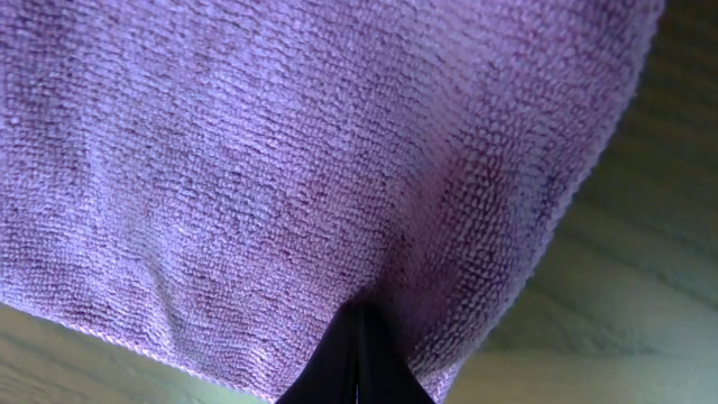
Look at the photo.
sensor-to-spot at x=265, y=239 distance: 9.2 centimeters
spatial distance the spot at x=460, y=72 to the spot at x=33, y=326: 15.0 centimeters
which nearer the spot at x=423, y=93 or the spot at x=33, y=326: The spot at x=423, y=93
